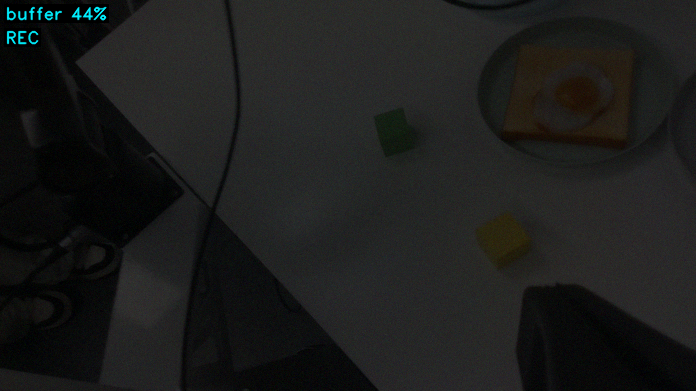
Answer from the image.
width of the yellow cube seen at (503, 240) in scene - 0.04 meters
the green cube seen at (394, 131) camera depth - 0.53 meters
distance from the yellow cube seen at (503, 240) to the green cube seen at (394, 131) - 0.17 meters
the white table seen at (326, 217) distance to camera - 0.55 meters
